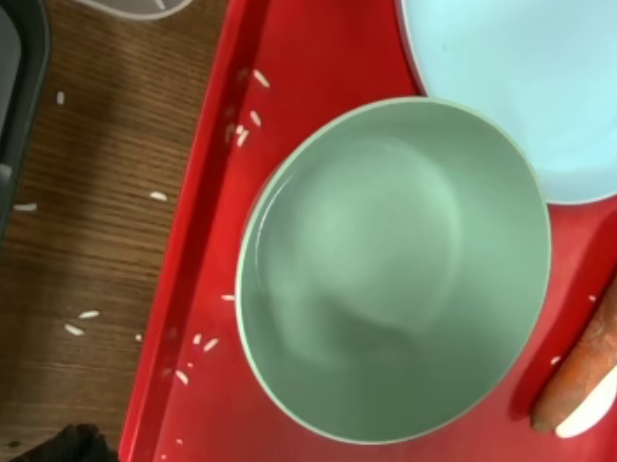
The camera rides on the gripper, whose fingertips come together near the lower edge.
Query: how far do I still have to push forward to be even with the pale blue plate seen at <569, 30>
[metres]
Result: about 0.201 m
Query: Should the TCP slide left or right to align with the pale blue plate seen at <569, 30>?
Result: right
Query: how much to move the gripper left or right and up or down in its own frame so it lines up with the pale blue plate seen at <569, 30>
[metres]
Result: 0.082 m right, 0.052 m up
